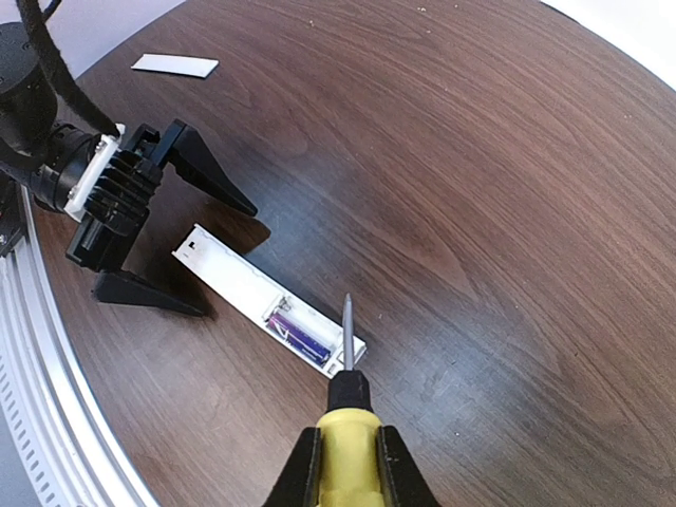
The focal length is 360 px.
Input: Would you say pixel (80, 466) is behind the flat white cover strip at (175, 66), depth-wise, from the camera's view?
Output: No
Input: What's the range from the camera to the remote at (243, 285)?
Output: 22.6 cm
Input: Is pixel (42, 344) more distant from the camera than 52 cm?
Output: No
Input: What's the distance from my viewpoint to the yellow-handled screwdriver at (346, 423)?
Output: 8.7 cm
